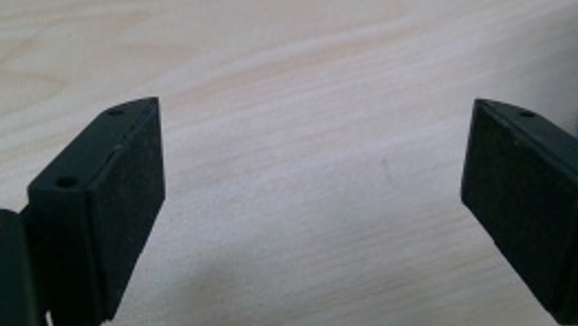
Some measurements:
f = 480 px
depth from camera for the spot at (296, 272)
around 122 mm
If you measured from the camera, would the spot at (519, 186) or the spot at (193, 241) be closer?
the spot at (519, 186)
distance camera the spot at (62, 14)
around 163 mm
